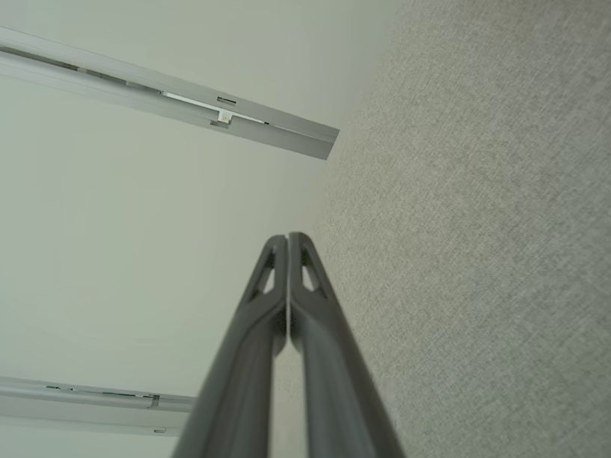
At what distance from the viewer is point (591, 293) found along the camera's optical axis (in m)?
0.141

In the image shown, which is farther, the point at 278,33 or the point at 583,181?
the point at 278,33

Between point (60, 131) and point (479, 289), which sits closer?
point (479, 289)

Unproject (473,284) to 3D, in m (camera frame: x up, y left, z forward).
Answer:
(-0.027, -0.082, 0.189)

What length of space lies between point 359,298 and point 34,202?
80.1 centimetres

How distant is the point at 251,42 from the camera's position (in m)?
0.621

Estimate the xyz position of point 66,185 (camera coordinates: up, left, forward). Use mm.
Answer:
(93, 510, 744)

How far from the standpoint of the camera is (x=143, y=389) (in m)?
1.207

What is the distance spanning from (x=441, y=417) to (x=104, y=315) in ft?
3.381

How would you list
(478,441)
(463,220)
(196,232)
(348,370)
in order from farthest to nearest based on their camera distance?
(196,232) → (463,220) → (478,441) → (348,370)

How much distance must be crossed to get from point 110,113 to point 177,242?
33.4 cm

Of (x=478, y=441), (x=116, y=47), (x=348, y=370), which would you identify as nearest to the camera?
(x=348, y=370)

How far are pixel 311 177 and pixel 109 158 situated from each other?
427mm

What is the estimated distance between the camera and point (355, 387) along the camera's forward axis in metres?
0.062

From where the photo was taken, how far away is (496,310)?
0.575ft

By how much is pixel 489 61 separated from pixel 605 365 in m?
0.160

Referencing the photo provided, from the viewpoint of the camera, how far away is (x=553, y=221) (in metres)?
0.158

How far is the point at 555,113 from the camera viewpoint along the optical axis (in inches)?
6.54

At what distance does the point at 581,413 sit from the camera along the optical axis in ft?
0.452

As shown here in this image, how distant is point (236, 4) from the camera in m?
0.582

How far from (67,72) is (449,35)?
642 mm

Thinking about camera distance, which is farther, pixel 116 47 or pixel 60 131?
pixel 60 131

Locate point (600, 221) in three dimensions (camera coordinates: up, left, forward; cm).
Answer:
(0.3, -10.9, 14.2)
